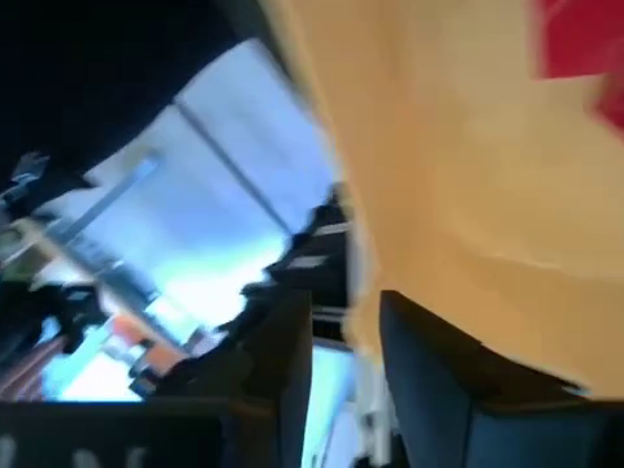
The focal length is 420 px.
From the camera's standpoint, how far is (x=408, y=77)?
15.6 centimetres

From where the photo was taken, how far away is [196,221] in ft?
6.793

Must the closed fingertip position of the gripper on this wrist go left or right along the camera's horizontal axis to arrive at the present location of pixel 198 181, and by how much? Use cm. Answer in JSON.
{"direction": "left", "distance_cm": 53.3}

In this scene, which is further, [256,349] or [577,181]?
[577,181]

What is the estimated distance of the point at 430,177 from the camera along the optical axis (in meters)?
0.188

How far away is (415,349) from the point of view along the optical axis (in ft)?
0.280

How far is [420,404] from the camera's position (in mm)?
84

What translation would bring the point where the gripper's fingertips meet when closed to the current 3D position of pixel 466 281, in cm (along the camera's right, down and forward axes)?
(6.5, 0.4, 9.5)

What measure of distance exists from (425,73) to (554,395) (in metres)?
0.125

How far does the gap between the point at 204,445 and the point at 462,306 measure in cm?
18.7

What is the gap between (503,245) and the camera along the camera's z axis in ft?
0.640

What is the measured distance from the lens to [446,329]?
0.255ft

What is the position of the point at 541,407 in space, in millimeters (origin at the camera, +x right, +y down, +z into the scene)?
(27, 20, 49)

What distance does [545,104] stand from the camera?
0.138m

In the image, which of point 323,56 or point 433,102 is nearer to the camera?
point 323,56

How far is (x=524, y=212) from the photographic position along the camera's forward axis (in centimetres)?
17.7

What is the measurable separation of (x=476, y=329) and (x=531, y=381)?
146mm

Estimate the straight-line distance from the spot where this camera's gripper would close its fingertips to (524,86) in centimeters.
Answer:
9.4

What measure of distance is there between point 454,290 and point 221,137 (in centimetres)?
166.9

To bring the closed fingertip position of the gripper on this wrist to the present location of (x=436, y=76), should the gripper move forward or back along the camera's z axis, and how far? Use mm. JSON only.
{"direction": "forward", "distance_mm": 42}

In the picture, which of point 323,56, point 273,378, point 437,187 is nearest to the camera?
point 273,378

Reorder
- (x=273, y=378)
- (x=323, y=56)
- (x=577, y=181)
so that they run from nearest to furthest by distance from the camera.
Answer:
(x=273, y=378) → (x=323, y=56) → (x=577, y=181)

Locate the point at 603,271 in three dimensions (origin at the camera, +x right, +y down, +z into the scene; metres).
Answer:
(0.120, 0.015, 0.173)

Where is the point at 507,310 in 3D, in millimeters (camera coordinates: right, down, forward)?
(90, 35, 194)

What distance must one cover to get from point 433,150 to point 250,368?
141 millimetres

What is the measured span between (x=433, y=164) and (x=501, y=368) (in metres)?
0.132

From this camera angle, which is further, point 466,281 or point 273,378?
point 466,281
